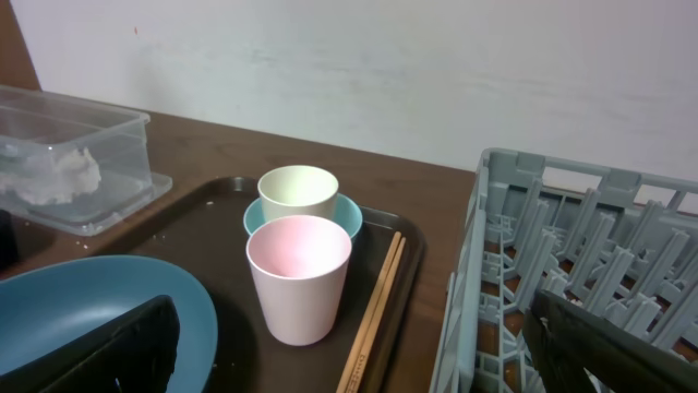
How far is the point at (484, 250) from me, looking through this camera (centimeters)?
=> 39.2 cm
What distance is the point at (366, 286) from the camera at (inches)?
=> 13.6 in
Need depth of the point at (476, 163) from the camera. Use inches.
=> 23.3 in
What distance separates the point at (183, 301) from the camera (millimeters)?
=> 269 mm
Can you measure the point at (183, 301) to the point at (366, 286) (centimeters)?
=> 16.3 cm
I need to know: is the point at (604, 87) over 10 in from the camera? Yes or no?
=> yes
